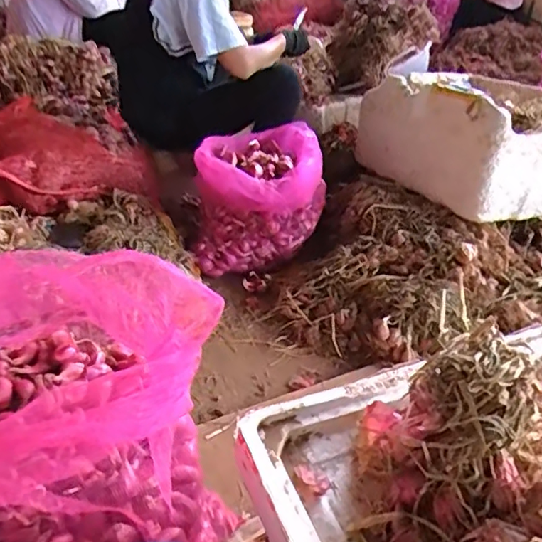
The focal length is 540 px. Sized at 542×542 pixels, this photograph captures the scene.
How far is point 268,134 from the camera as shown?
145.1cm

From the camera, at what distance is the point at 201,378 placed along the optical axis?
110.9 centimetres

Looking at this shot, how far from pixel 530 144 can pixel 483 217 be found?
0.19 meters

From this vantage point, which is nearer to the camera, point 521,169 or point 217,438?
point 217,438

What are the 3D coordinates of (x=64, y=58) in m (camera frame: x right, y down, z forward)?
(-0.698, -0.717, 1.816)

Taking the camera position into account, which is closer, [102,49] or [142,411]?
[142,411]

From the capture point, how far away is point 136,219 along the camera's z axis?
1.35 m

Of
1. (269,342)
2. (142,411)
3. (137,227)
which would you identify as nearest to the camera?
(142,411)

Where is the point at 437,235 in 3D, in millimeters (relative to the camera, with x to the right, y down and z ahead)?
(401, -85, 1294)

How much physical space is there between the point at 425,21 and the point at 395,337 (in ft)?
3.98

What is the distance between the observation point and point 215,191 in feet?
4.25

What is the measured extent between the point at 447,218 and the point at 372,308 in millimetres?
334

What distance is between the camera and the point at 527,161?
48.71 inches

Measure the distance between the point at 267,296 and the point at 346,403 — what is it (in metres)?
0.80

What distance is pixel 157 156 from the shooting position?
1.55 m

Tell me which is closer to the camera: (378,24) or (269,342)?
(269,342)

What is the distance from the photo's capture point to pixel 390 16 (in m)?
1.85

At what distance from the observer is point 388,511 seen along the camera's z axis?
1.407ft

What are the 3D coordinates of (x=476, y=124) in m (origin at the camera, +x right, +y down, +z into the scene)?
(0.470, -0.335, 1.232)

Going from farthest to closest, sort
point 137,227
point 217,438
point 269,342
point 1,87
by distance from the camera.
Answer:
point 1,87, point 137,227, point 269,342, point 217,438

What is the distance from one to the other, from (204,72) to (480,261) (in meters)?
0.95

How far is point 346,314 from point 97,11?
1.98m

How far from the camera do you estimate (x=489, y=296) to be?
120.9 cm
